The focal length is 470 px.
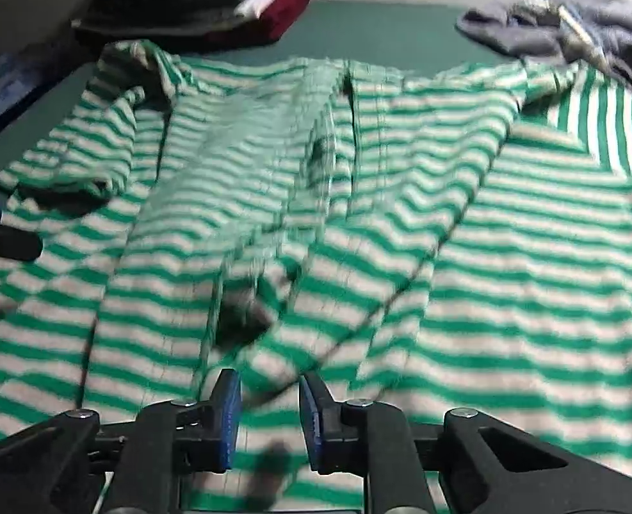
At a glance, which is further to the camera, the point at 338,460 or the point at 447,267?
the point at 447,267

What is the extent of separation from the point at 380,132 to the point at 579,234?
152mm

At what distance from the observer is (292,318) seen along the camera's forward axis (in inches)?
8.07

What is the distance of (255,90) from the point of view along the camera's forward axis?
0.380m

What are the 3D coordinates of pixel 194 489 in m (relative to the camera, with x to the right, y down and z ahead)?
(-0.046, 0.091, 0.167)

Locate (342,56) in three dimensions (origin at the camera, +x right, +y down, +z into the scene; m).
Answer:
(0.031, -0.209, 0.468)

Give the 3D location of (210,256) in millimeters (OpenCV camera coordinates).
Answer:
(-50, -1, 222)

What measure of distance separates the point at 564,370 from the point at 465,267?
77 mm

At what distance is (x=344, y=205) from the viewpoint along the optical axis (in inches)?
11.01

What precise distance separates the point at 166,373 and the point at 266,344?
0.153ft

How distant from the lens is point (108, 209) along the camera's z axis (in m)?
0.305

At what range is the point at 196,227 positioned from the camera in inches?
9.49

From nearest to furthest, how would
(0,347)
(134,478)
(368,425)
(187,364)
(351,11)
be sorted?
(134,478) → (368,425) → (187,364) → (0,347) → (351,11)

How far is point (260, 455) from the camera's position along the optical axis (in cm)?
17.4

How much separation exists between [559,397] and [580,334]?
0.129 ft

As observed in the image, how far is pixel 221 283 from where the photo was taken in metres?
0.210

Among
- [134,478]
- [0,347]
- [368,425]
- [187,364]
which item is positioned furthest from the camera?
[0,347]

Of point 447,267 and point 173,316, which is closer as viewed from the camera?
point 173,316

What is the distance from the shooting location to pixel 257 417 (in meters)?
0.184

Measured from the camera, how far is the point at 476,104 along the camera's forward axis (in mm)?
320

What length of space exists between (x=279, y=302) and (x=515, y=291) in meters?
0.123

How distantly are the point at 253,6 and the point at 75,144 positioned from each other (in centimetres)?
25.6
